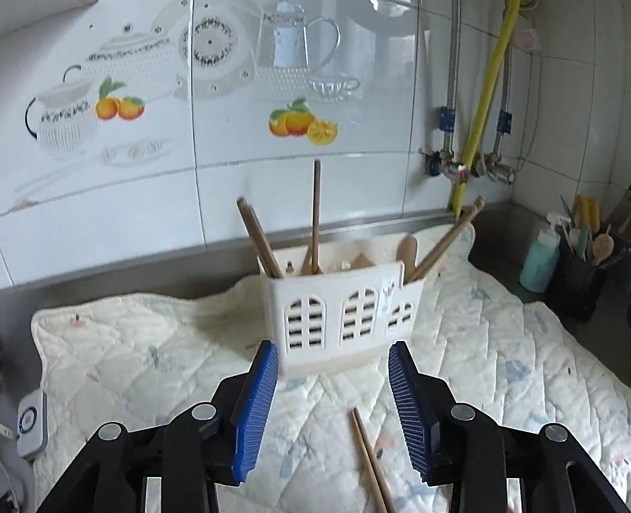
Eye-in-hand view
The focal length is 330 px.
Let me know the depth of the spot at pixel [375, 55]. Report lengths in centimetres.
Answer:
40.3 cm
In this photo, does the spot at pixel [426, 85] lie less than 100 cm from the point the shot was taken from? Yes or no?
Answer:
yes
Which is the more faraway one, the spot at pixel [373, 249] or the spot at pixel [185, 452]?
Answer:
the spot at pixel [373, 249]
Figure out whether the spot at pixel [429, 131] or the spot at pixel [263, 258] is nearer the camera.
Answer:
the spot at pixel [263, 258]
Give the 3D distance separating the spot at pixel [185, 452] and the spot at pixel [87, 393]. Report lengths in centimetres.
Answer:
39.2 cm
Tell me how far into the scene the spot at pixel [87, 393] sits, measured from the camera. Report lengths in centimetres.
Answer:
31.8 cm
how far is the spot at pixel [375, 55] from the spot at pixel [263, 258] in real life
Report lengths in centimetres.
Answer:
34.1 cm
